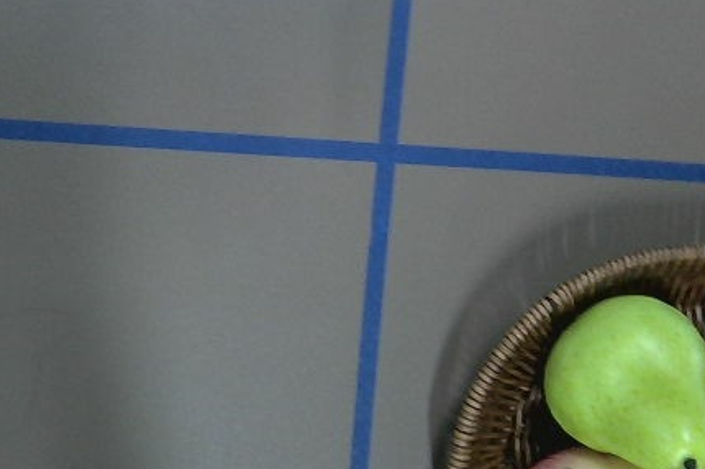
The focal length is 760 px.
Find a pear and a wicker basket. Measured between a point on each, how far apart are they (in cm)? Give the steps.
Pear: at (628, 384), depth ≈ 33.1 cm
Wicker basket: at (507, 430), depth ≈ 39.5 cm
Offset in the image plane ≈ 4.9 cm
Depth offset = 39.5 - 33.1 = 6.4 cm
Distance = sqrt(offset in the image plane^2 + depth offset^2) = sqrt(4.9^2 + 6.4^2) = 8.1 cm
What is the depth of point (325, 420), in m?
0.40
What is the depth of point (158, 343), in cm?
39.0
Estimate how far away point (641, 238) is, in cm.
40.4
